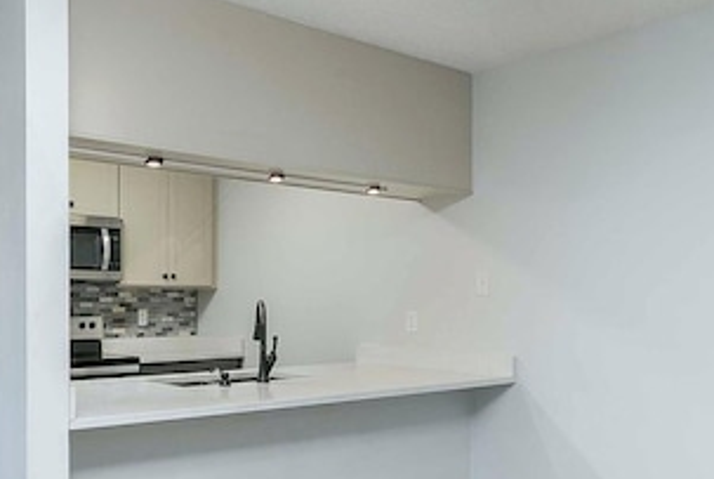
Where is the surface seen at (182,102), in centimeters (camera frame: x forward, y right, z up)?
(298, -64, 50)

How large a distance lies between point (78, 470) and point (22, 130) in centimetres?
115

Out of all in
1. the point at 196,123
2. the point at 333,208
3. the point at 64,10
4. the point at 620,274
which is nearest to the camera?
the point at 64,10

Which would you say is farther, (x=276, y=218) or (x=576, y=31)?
(x=276, y=218)

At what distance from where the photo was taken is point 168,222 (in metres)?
5.67

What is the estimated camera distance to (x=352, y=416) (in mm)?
3574

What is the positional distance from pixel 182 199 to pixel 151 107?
293 cm

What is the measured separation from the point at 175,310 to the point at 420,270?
2.39 metres

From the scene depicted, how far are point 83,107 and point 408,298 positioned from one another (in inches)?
87.6

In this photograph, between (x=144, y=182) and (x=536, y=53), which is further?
(x=144, y=182)

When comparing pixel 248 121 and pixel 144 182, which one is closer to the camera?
pixel 248 121

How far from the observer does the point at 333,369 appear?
425 cm

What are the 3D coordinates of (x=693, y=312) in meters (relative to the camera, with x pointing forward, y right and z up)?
(3.34, 1.34, -0.30)

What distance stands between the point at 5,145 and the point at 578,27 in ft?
7.78

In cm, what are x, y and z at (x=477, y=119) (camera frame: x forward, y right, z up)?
(419, 59, 60)

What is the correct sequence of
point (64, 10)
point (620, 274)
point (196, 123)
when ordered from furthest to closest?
1. point (620, 274)
2. point (196, 123)
3. point (64, 10)

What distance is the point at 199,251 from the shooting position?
583 centimetres

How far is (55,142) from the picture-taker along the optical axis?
7.66 feet

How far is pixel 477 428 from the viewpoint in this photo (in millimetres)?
4084

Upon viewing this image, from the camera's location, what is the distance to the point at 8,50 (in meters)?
2.39

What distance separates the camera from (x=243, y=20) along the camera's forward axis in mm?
3210

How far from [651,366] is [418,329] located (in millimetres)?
1263

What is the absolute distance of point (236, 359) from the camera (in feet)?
19.2
